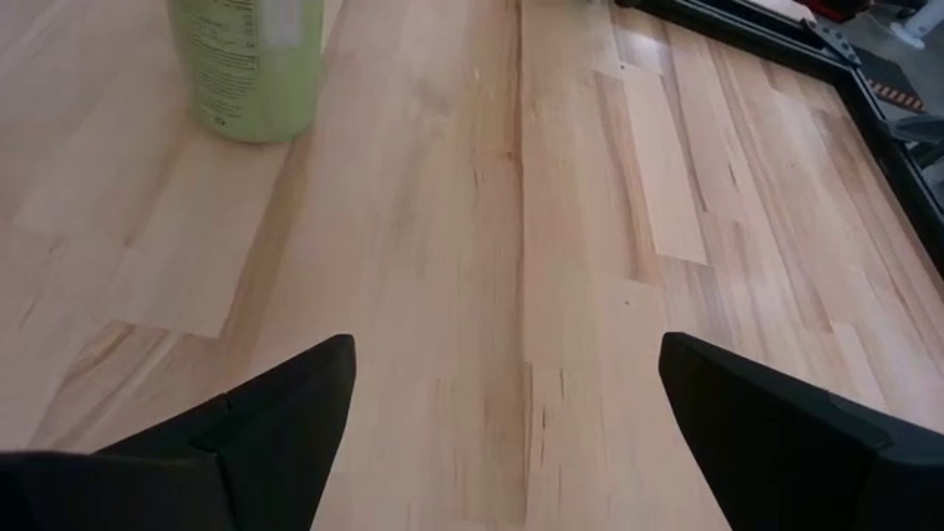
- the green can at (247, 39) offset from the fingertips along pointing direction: 5 in
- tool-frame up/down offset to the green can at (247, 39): up: 3 in
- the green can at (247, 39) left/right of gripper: left
